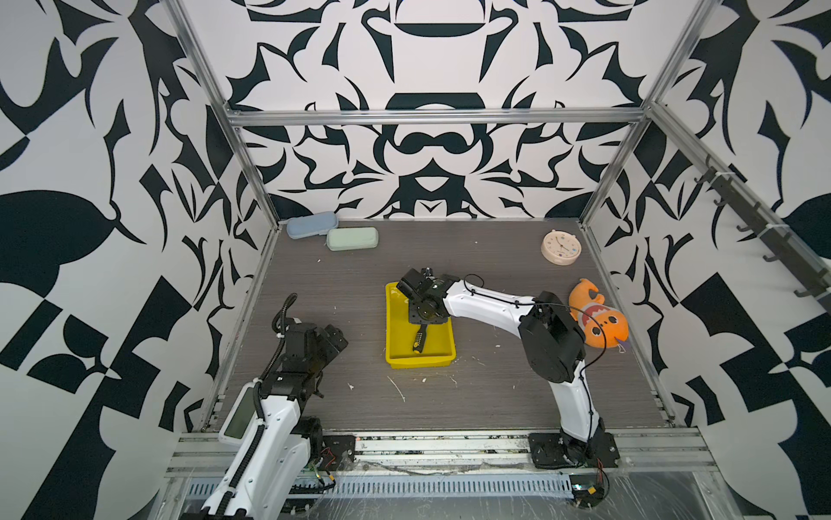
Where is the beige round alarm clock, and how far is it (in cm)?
(560, 248), 112.2 cm
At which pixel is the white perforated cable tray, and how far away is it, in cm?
(460, 485), 71.8 cm
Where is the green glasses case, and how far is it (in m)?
(356, 237), 1.145 m
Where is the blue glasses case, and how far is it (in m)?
(297, 228), 1.181 m
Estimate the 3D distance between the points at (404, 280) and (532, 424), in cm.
47.3
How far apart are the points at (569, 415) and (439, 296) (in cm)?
33.1
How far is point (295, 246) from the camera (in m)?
1.18
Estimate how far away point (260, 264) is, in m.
1.18
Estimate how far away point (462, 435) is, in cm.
78.6
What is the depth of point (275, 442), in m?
0.52
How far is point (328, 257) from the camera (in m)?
1.13
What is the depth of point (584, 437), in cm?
62.8
